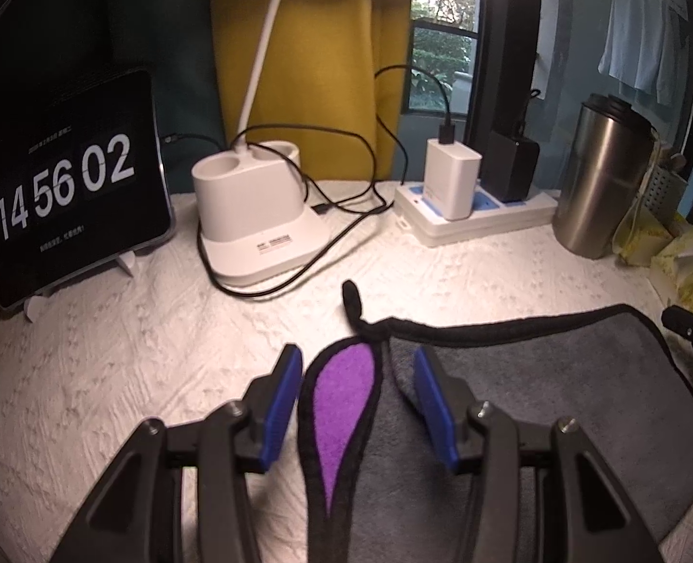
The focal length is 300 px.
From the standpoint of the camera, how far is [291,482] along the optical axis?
0.383 feet

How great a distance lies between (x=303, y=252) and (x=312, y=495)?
16.8 centimetres

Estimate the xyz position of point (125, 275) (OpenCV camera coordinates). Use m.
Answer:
(-0.202, -0.005, 0.215)

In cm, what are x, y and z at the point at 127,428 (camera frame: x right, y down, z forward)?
(-13.1, 8.7, 12.3)

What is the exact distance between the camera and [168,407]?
5.46 inches

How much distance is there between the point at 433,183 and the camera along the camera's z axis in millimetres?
237

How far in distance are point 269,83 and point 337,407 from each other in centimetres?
24.1

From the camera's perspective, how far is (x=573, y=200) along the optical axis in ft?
0.750

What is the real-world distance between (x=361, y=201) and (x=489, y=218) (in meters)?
0.126

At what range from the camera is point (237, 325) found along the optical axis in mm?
184

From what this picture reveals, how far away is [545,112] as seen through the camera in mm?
1495

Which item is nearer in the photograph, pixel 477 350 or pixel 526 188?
pixel 477 350

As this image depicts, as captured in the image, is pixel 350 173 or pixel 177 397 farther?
pixel 350 173

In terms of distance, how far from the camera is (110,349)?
161mm

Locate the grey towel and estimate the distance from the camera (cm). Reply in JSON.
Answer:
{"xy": [527, 377], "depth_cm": 14.5}

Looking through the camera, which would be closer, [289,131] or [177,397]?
[177,397]

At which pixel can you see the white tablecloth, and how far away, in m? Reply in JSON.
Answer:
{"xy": [117, 353], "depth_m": 0.159}

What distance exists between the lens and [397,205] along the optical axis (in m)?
0.281
